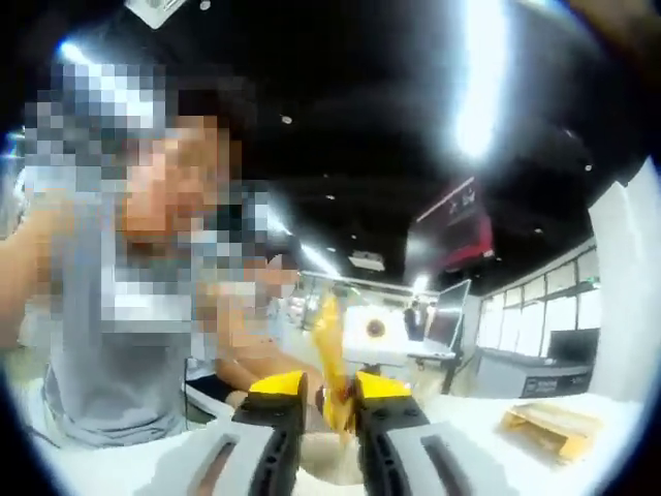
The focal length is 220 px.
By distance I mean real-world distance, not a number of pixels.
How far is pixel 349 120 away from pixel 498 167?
5.210 feet

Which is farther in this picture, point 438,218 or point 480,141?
point 480,141

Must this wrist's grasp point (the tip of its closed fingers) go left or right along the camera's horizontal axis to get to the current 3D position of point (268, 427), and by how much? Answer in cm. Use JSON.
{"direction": "left", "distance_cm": 3.3}

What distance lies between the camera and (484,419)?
31.8cm

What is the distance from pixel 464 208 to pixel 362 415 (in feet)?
2.49

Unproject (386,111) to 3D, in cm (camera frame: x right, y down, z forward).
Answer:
(49.2, -142.2, 153.0)

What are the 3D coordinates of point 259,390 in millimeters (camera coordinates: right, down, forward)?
(-32, 54, 83)

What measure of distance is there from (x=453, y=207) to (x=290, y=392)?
2.681 feet

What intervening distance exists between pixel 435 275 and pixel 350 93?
1.72 metres

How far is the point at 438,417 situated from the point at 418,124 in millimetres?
2132

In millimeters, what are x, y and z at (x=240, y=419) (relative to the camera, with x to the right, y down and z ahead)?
(-34, 55, 60)

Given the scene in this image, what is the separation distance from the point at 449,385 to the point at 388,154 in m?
2.16

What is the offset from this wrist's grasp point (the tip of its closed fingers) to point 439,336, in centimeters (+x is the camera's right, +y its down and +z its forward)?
(39.0, 19.7, 58.6)

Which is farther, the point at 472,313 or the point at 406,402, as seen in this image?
the point at 472,313

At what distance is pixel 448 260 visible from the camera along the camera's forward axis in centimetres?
68.9

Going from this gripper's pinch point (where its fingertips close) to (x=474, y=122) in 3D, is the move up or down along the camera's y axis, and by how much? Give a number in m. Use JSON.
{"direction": "up", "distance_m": 1.229}

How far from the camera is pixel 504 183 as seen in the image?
1.67 m

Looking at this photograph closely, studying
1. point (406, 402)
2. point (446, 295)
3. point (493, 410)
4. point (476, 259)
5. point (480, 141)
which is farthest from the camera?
point (480, 141)

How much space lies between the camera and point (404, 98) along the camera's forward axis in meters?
1.35

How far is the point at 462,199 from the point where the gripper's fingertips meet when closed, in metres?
0.74

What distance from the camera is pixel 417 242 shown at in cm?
95.8

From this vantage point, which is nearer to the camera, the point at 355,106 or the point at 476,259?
the point at 476,259

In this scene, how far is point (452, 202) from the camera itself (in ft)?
2.30

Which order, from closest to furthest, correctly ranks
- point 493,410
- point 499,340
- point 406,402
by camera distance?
point 406,402 → point 493,410 → point 499,340

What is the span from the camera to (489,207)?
512 millimetres

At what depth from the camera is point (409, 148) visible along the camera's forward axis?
1863 mm

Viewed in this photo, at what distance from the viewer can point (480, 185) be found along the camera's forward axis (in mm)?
538
